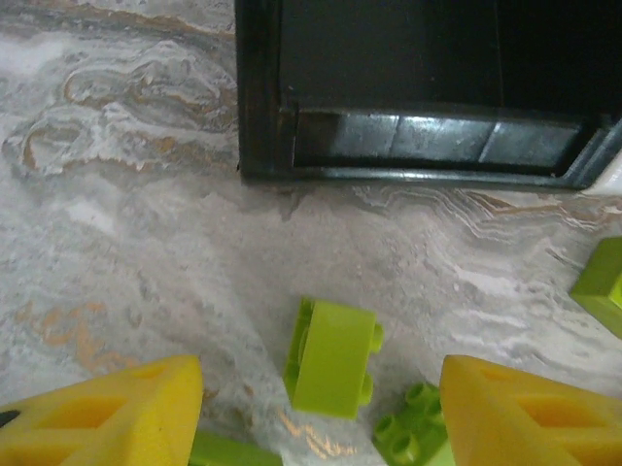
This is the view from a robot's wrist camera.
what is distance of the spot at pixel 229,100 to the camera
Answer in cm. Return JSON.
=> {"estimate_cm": 14.5}
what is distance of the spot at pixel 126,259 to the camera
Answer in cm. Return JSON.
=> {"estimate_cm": 13.3}
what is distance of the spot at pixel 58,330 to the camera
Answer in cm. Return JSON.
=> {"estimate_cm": 12.7}
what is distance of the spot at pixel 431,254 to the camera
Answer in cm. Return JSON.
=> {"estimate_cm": 15.2}
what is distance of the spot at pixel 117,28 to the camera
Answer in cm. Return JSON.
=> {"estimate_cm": 14.0}
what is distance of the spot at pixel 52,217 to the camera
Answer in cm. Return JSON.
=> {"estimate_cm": 13.0}
